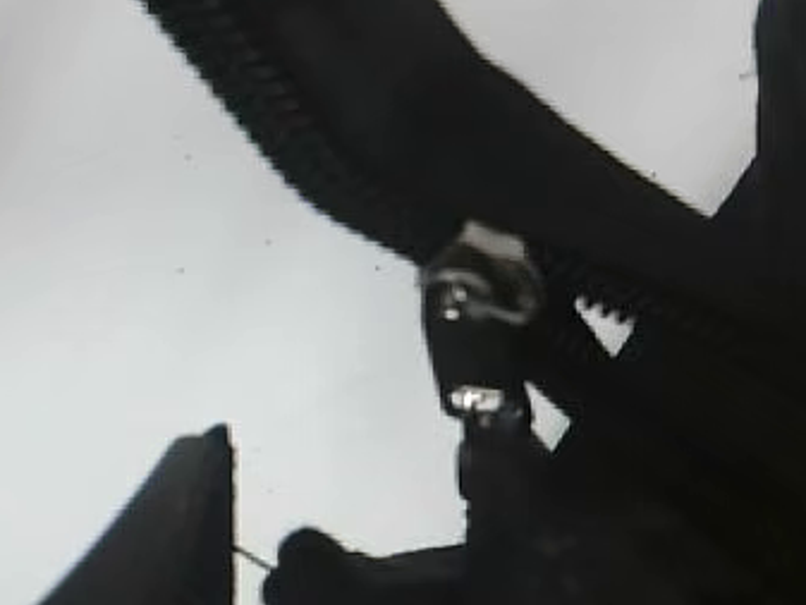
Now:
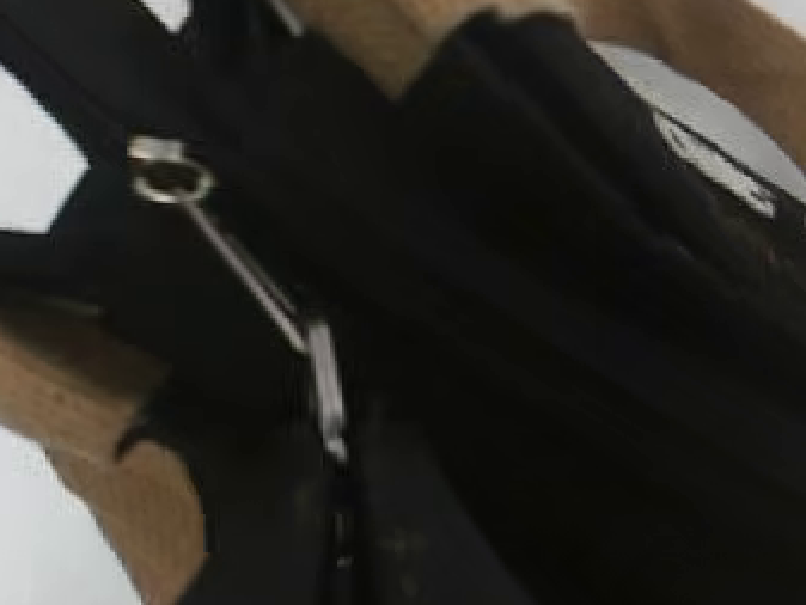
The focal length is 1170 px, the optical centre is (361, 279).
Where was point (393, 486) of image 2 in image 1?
on the gripper
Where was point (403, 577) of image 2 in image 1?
on the gripper
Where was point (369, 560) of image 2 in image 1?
on the gripper
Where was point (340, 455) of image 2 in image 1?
on the gripper
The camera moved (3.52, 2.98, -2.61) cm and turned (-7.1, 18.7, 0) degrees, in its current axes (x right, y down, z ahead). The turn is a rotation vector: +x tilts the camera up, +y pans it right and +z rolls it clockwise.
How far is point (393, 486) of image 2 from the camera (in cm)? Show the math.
Same point in image 1: it moves with the camera, so can't triangulate
Depth ~ 10.2 cm
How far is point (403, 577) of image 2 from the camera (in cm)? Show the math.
Same point in image 1: it moves with the camera, so can't triangulate
Depth ~ 8.8 cm
